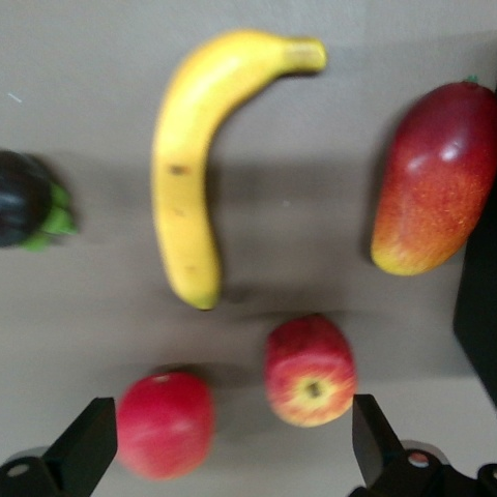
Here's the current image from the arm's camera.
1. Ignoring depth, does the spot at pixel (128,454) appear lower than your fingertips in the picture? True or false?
true
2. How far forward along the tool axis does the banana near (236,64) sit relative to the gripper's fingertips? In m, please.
0.071 m
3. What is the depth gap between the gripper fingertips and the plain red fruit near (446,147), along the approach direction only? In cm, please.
6.0 cm
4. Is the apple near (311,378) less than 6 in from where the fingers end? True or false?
true
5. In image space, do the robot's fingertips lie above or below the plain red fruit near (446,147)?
below
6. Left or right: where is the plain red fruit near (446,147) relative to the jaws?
right
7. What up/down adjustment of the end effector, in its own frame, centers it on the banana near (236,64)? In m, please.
up 0.161 m
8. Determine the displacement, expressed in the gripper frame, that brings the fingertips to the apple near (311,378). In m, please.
right 0.042 m, then down 0.029 m, then forward 0.098 m
